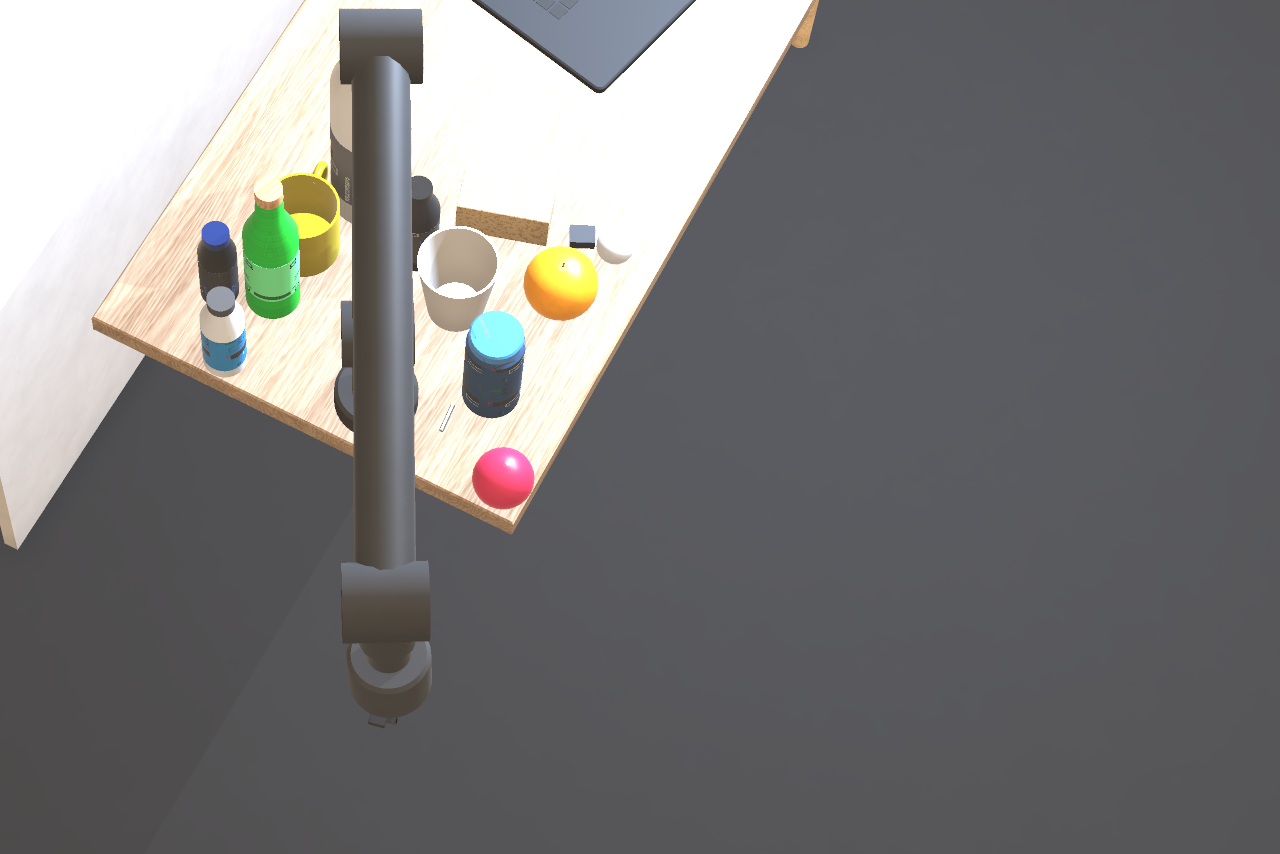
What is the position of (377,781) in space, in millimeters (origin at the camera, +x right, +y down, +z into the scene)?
(-342, 462, 3970)

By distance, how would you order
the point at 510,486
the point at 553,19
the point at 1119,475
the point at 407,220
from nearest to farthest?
the point at 407,220 → the point at 510,486 → the point at 553,19 → the point at 1119,475

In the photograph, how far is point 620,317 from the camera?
3.386 metres

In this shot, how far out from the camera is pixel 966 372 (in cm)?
431.1

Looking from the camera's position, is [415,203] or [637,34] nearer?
[415,203]

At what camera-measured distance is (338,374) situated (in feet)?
10.790

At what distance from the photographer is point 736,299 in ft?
14.207

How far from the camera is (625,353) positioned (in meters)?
4.277

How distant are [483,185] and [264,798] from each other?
98.9 cm

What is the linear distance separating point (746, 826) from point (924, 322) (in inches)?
31.67

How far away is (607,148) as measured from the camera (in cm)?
348.0

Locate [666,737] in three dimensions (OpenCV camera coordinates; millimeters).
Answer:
(35, 411, 4032)

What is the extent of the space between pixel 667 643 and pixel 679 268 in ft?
1.890

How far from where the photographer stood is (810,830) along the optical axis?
399.3cm

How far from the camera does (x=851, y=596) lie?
414.4 centimetres

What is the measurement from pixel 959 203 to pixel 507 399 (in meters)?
1.336

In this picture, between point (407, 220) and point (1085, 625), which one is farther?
point (1085, 625)
